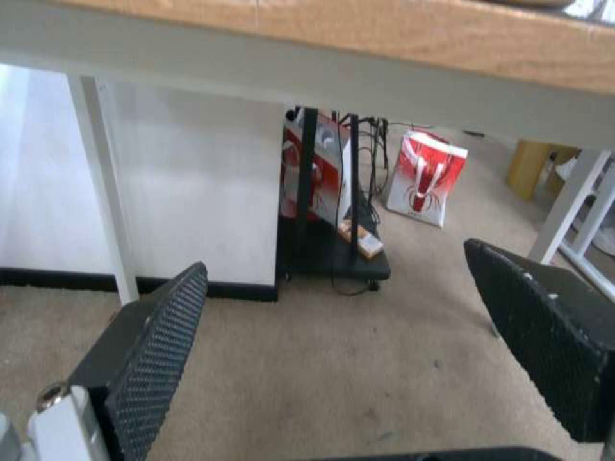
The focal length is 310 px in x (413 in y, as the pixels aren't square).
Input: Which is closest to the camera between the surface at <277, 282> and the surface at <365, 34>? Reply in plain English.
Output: Of the surface at <277, 282> and the surface at <365, 34>, the lower depth value goes to the surface at <365, 34>.
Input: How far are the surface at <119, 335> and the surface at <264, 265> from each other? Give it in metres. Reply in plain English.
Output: Going straight from the surface at <119, 335> to the surface at <264, 265> covers 0.911 m.
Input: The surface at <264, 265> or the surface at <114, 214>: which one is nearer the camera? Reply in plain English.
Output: In the comparison between the surface at <264, 265> and the surface at <114, 214>, the closer to the camera is the surface at <114, 214>.
